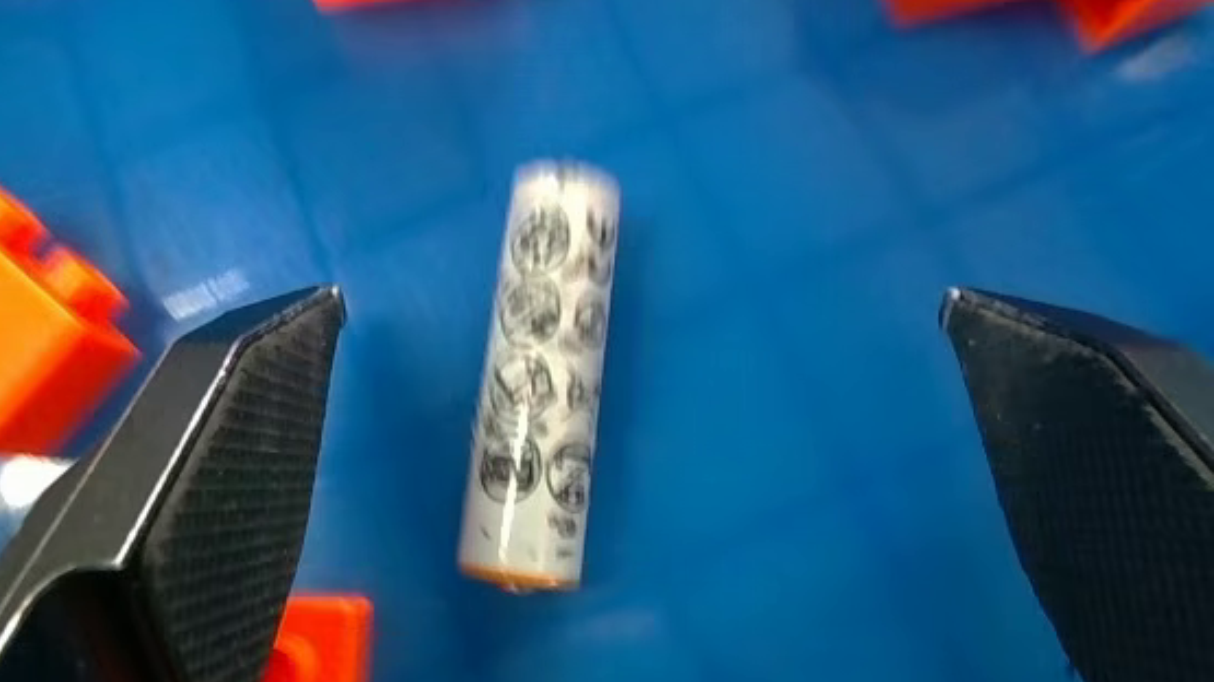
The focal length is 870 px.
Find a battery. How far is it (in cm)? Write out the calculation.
Pixel: (541, 370)
Endpoints: (516, 588), (569, 163)
Size in pixels = √((569 − 516)² + (588 − 163)²) = 428 px
True size ≈ 5.1 cm
Depth = focal length × true size / size in pixels = 870 × 5.1 / 428 = 10.4 cm
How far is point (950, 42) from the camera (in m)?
0.128
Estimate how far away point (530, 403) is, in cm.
10.1
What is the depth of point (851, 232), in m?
0.119
